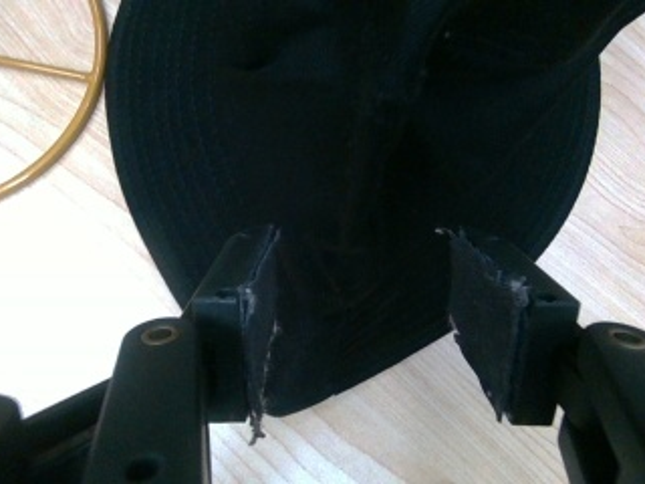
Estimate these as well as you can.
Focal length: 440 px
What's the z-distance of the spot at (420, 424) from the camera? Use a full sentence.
Relative to the camera, the spot at (420, 424) sits at a depth of 20.9cm.
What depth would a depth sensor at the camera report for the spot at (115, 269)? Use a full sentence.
From the lens, the spot at (115, 269) is about 20.1cm away.
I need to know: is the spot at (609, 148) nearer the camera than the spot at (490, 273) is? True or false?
false
